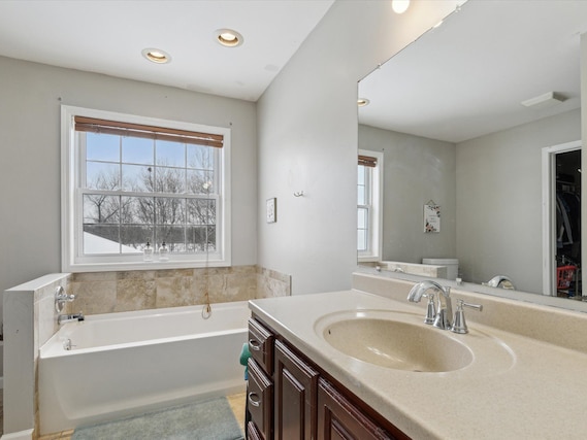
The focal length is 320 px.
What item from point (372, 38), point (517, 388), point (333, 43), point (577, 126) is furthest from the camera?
point (333, 43)

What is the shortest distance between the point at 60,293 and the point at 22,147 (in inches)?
47.5

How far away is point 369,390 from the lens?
2.05 feet

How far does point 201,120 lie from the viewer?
3.14 metres

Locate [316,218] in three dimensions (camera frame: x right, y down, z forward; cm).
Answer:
(15, -1, 207)

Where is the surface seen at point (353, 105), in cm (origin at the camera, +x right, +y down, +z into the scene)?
(33, -62, 169)

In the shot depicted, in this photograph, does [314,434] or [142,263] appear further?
[142,263]

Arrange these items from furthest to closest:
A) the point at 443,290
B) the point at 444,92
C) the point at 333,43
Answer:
the point at 333,43 > the point at 444,92 > the point at 443,290

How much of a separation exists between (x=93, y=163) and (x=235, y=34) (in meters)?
1.72

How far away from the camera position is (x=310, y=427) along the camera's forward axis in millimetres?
858

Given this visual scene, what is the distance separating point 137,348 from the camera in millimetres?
2119

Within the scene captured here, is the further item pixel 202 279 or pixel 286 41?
pixel 202 279

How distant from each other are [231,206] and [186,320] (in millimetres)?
1157

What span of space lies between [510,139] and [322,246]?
1.20 metres

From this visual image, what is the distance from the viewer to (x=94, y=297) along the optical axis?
9.01 ft

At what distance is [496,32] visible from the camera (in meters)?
1.01

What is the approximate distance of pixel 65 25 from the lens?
217cm

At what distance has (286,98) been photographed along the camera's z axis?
8.40 feet

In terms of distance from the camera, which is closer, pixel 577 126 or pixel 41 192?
pixel 577 126

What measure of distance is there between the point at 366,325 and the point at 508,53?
3.37ft

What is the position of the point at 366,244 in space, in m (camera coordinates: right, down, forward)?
(0.38, 0.13, 1.61)

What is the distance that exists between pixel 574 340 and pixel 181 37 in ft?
8.65

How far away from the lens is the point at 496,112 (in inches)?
41.6
